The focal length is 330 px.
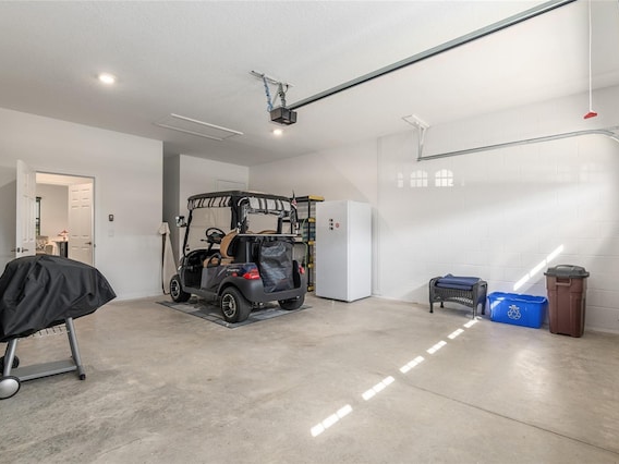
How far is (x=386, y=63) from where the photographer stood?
11.3 feet

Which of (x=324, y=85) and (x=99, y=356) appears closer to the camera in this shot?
(x=99, y=356)

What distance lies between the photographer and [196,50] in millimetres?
3182

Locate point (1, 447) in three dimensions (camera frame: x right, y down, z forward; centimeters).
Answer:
(-170, 119, 183)

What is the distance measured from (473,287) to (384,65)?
10.1 ft

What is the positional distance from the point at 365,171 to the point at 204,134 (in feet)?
9.92

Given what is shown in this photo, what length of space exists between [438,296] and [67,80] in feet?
18.1

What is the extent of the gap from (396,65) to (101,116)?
434cm

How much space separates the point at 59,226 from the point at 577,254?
12.2 meters

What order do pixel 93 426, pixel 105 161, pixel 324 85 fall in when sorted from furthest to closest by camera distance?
1. pixel 105 161
2. pixel 324 85
3. pixel 93 426

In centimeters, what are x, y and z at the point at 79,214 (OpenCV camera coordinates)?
(-426, -33, 611)

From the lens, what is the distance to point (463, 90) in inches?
161

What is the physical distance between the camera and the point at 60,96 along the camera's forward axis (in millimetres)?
4233

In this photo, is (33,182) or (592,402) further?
(33,182)

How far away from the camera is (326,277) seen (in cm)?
596

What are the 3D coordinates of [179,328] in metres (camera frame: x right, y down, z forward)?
(-1.62, 1.20, 4.12)

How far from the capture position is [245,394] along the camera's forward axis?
2444 millimetres

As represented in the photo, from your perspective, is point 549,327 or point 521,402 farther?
point 549,327

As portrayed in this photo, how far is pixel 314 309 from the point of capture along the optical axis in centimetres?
517

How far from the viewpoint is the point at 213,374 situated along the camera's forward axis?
2.80m

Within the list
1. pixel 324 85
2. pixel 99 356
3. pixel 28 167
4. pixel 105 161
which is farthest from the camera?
pixel 105 161

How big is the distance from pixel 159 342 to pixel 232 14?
3.24m

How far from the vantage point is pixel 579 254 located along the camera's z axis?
4167 mm
